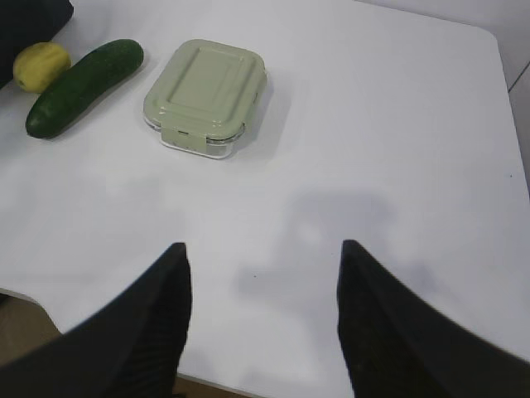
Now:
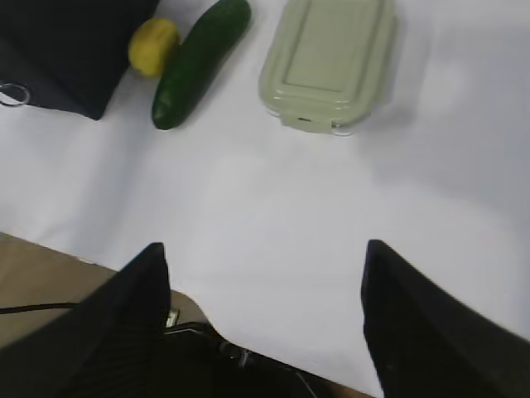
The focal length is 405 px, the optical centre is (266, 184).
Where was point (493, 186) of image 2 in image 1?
[332, 207]
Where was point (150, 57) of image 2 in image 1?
[36, 72]
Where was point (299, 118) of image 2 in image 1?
[179, 132]
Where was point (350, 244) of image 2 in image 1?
[215, 248]
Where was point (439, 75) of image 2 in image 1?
[294, 126]
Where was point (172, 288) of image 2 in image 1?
[17, 290]
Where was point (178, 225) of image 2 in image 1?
[36, 227]
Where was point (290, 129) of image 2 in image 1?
[168, 149]
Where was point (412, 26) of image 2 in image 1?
[276, 91]
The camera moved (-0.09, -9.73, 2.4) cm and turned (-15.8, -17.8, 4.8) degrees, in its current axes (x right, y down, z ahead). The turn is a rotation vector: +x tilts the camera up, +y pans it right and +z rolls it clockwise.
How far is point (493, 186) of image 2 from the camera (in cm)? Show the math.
Match in image 1: (332, 207)
Lens distortion: small
Without the rotation = (332, 207) rotated by (15.8, 17.8, -4.8) degrees = (474, 77)
Parallax in y = 77 − 186 = -109 px
Pixels from centre = 77 − 184 = -107 px
Depth = (focal length × move down − pixels from centre × move ahead) / parallax = (405 × (-9.73) − (-107) × 2.4) / (-109) = (-3940.65 − (-256.8)) / (-109) = -3683.85 / (-109) = 33.8 cm
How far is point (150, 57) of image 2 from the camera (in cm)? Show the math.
Match in image 1: (36, 72)
Lens distortion: small
Without the rotation = (36, 72) rotated by (15.8, 17.8, -4.8) degrees = (154, -23)
Parallax in y = -23 − 57 = -80 px
Pixels from centre = -23 − 184 = -207 px
Depth = (focal length × move down − pixels from centre × move ahead) / parallax = (405 × (-9.73) − (-207) × 2.4) / (-80) = (-3940.65 − (-496.8)) / (-80) = -3443.85 / (-80) = 43.0 cm
